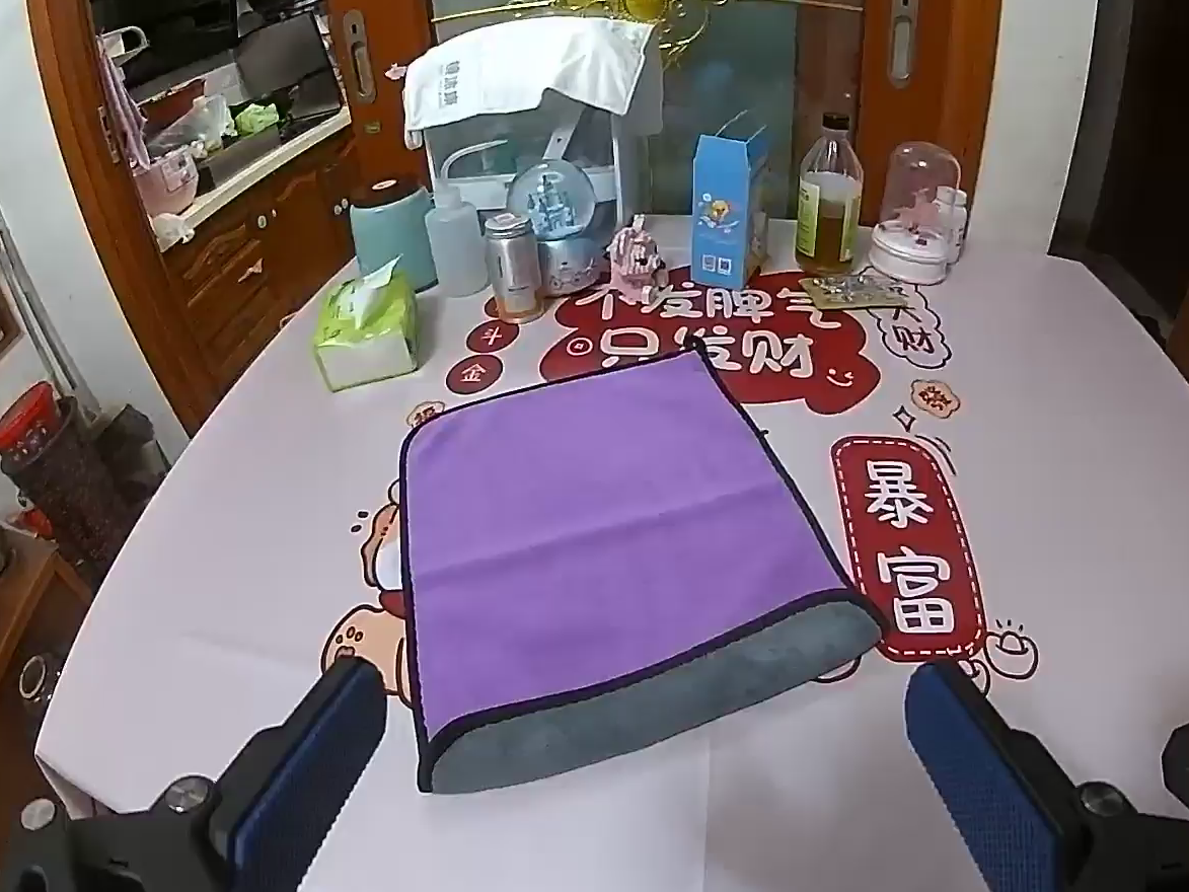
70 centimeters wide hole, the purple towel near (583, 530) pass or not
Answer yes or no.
Yes.
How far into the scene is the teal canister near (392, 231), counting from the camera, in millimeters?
The depth is 645 millimeters.
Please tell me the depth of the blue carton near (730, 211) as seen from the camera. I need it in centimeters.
Roughly 61.3 centimeters.
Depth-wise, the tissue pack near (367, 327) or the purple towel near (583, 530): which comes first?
The nearer one is the purple towel.
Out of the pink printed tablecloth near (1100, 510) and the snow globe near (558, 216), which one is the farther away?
The snow globe, by depth.
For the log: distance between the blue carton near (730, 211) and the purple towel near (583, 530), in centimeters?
Close to 39.1 centimeters.
